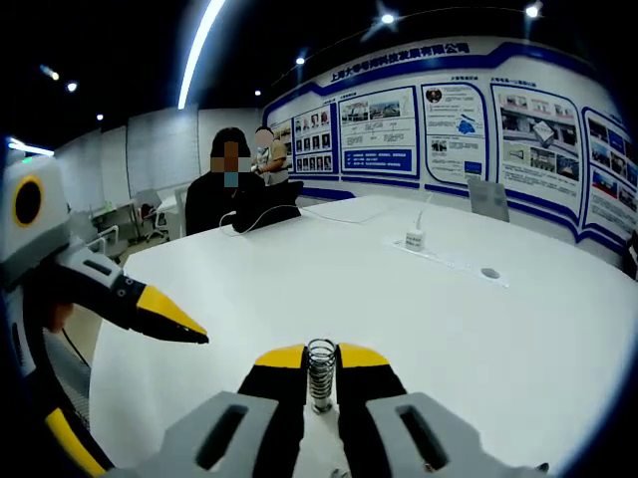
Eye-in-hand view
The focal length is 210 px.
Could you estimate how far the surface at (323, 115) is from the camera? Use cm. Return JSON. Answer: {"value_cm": 271.5}
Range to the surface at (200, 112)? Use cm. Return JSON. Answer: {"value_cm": 322.1}
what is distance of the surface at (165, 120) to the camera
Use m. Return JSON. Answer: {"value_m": 2.786}
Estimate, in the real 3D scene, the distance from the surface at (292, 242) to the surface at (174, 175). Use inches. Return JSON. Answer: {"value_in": 171.2}
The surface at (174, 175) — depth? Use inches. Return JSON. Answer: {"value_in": 131.2}
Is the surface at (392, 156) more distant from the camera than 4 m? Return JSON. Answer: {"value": false}
